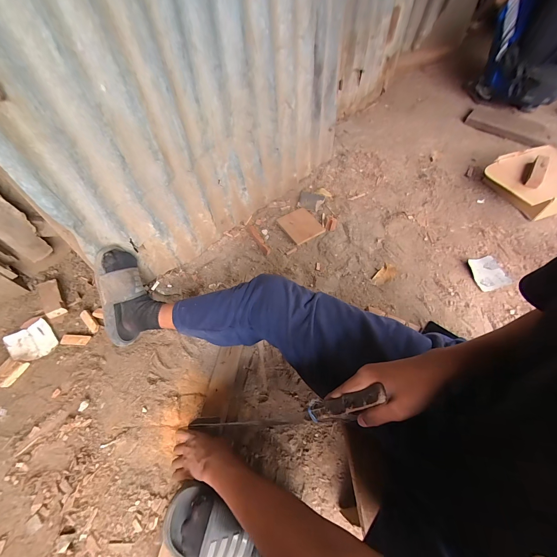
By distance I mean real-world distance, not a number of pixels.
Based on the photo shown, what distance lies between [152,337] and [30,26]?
64.2 centimetres

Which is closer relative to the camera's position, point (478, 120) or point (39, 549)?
point (39, 549)

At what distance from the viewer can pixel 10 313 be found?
75.5cm

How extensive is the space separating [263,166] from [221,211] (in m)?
0.219

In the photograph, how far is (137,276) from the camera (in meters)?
0.691

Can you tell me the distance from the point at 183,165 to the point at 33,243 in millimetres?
492

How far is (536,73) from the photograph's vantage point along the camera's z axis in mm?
1180

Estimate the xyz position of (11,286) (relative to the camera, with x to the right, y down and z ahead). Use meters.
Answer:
(-0.763, 0.024, 0.752)

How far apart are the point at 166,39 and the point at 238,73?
0.193m

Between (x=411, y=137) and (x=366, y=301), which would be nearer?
(x=366, y=301)

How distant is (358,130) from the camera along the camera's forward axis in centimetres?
131.6

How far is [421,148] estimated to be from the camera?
1.217 meters

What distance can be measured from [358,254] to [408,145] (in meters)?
0.695

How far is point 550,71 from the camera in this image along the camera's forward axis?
116.3cm

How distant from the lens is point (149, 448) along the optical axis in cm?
58.7

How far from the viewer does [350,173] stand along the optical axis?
1.116 m

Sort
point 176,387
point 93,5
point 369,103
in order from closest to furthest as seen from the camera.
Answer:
1. point 93,5
2. point 176,387
3. point 369,103

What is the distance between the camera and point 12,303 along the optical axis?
0.765m

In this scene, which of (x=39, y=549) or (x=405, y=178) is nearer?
(x=39, y=549)

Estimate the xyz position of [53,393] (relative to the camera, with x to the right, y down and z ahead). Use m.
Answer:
(-0.561, 0.288, 0.655)

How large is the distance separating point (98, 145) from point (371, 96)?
1409 millimetres

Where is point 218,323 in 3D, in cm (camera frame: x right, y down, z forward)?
(-13.2, 10.1, 58.5)

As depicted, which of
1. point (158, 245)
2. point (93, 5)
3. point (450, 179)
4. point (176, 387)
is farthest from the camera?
point (450, 179)
